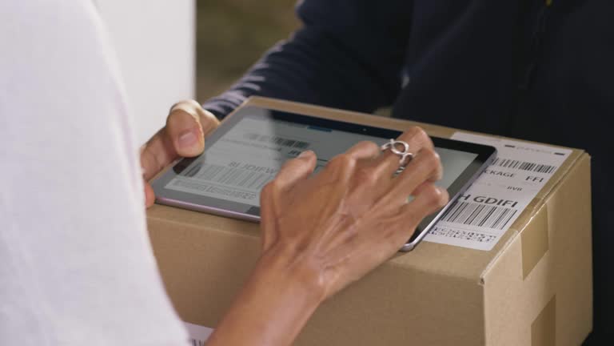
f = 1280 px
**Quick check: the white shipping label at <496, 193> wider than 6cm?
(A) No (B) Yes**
B

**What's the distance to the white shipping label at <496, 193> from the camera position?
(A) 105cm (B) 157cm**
A

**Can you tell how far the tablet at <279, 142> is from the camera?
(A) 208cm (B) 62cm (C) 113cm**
C

